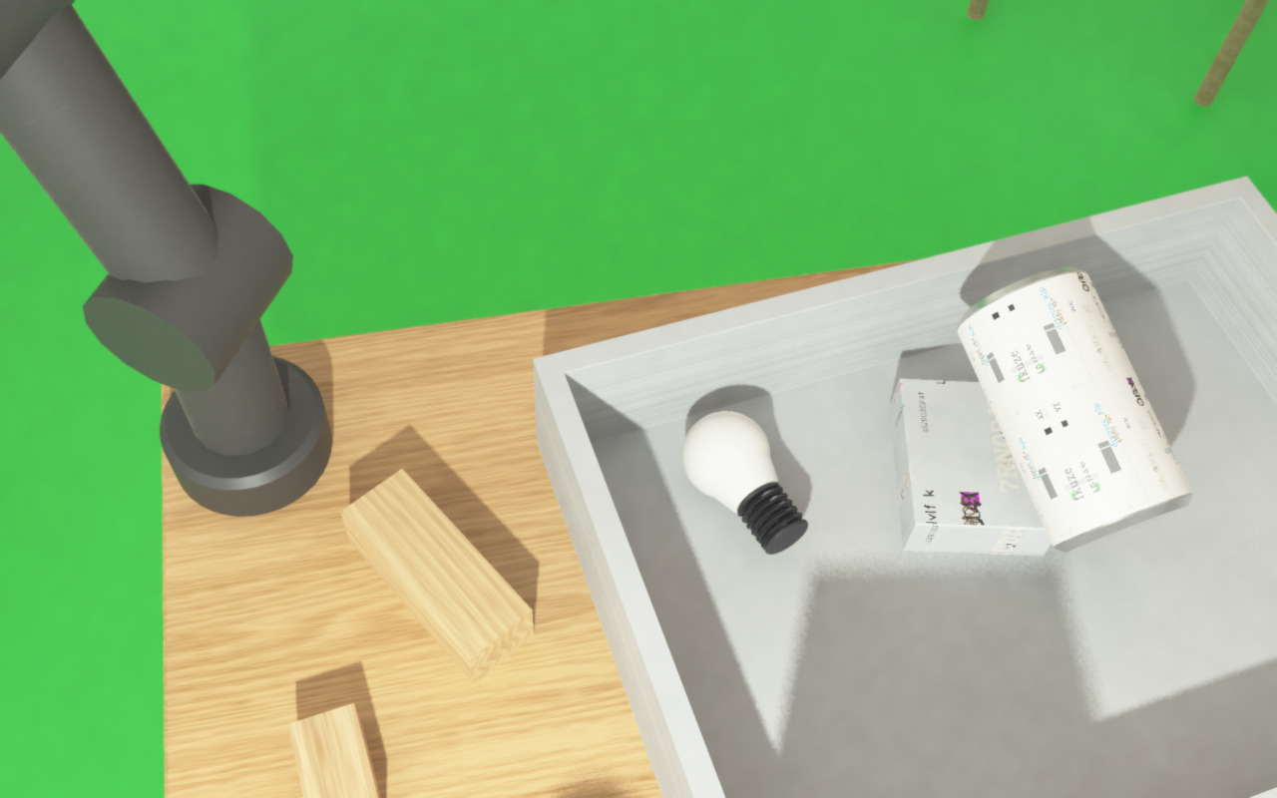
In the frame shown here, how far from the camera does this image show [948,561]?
65.8cm

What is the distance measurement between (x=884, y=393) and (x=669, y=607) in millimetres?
173

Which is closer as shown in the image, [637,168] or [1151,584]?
[1151,584]

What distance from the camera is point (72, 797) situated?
140.7cm

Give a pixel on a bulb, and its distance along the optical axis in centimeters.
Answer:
(742, 477), 63.7 centimeters

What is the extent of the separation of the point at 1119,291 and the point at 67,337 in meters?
1.42

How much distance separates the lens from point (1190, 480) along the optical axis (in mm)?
690

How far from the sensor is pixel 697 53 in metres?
2.07

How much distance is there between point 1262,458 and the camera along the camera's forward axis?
0.70 metres

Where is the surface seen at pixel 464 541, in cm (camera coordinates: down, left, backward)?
(6.7, 8.2, -62.1)

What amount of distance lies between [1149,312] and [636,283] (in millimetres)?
1114

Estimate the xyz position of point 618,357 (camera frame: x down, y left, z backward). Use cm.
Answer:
(-2.0, 1.0, -62.9)

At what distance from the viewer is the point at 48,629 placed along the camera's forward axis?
150.8 centimetres

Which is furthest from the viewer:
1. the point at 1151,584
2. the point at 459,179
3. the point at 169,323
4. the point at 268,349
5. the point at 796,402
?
the point at 459,179

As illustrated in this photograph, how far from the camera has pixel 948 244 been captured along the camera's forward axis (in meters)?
1.88

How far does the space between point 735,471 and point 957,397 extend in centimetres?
12.8

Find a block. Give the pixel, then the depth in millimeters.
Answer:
(439, 576), 611 millimeters

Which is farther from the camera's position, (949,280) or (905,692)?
(949,280)

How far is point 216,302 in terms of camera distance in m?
0.54
